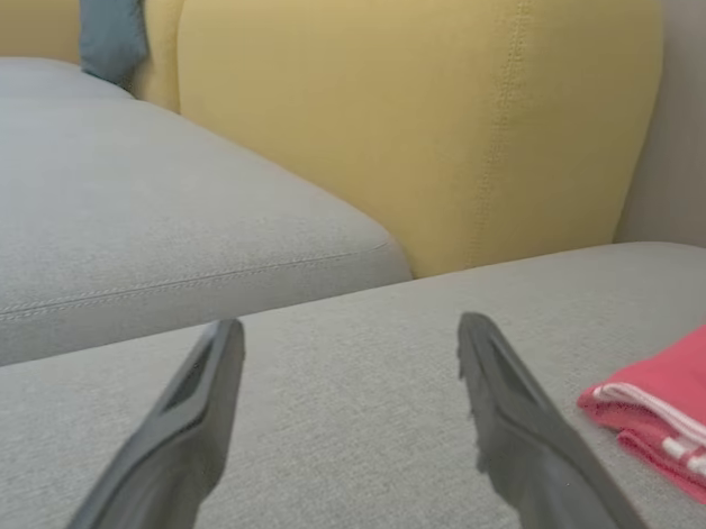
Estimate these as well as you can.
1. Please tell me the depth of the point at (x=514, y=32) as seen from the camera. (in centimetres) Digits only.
58.6
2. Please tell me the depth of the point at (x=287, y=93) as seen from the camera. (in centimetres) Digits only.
95.5
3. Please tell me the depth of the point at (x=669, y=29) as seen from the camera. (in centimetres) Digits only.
72.2
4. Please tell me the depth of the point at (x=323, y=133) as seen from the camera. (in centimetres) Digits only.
86.5
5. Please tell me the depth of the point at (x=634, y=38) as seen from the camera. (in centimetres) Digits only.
65.7
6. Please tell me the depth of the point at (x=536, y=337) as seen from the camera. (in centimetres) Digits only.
35.8
